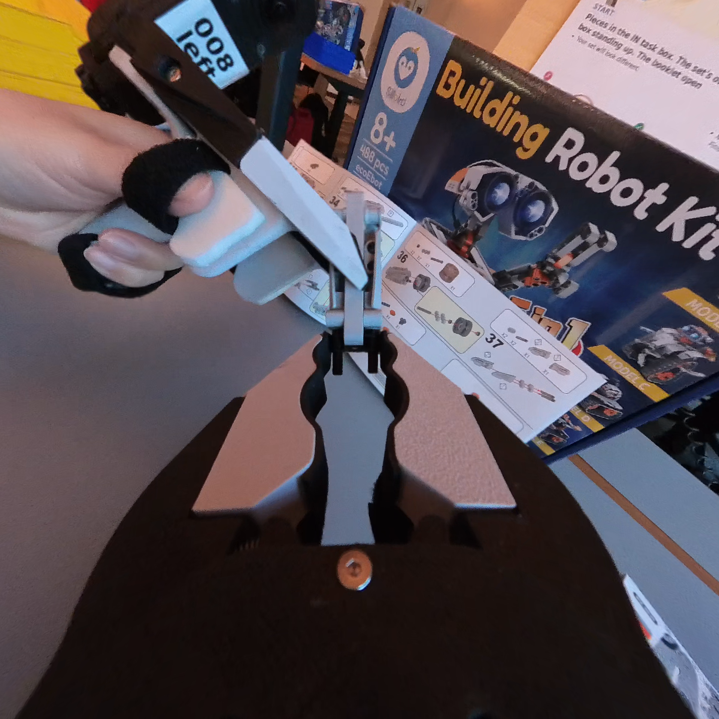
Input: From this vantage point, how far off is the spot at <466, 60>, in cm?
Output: About 19.8 centimeters.
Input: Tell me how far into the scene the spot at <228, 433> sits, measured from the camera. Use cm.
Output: The spot at <228, 433> sits about 8.1 centimeters away.
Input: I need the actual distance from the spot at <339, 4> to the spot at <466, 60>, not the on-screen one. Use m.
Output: Roughly 2.253 meters.
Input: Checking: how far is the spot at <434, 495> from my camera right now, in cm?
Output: Maybe 6.5 centimeters.
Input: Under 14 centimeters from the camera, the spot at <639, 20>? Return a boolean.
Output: false
